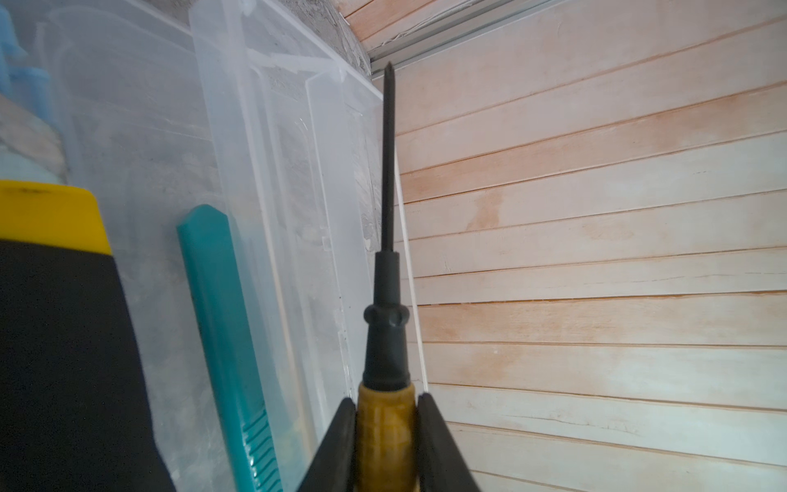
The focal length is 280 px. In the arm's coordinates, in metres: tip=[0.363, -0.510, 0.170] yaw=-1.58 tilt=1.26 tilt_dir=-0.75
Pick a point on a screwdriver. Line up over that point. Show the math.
Screwdriver: pixel (385, 298)
Where the gripper would land: (249, 401)
Error right in the picture ≈ -0.009 m (measured in the arm's xy plane; from this camera angle, the point appears right of the landing spot)
Error up in the picture ≈ 0.035 m
Picture right, in the arm's axes = (cos(yaw), sin(yaw)) = (cos(-1.58), sin(-1.58)) = (-0.009, -1.000)
Picture up, in the arm's axes = (-sin(yaw), cos(yaw)) = (1.000, -0.009)
Move = error right × picture right + error up × picture up = -0.009 × (-0.009, -1.000) + 0.035 × (1.000, -0.009) = (0.035, 0.009) m
Target = tip + move = (0.363, -0.510) + (0.035, 0.009) = (0.398, -0.501) m
Distance to move = √(0.035² + 0.009²) = 0.036 m
Lined up before moving (within 0.02 m)? 0.036 ≥ 0.02, so no
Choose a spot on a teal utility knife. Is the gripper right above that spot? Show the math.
Teal utility knife: pixel (221, 319)
Where the gripper would land: (249, 401)
Error right in the picture ≈ -0.018 m
Error up in the picture ≈ 0.031 m
Picture right, in the arm's axes = (cos(yaw), sin(yaw)) = (cos(-1.58), sin(-1.58)) = (-0.009, -1.000)
Picture up, in the arm's axes = (-sin(yaw), cos(yaw)) = (1.000, -0.009)
Move = error right × picture right + error up × picture up = -0.018 × (-0.009, -1.000) + 0.031 × (1.000, -0.009) = (0.031, 0.018) m
Target = tip + move = (0.363, -0.510) + (0.031, 0.018) = (0.394, -0.492) m
Distance to move = √(0.031² + 0.018²) = 0.036 m
Lined up (within 0.02 m)? 0.036 ≥ 0.02, so no
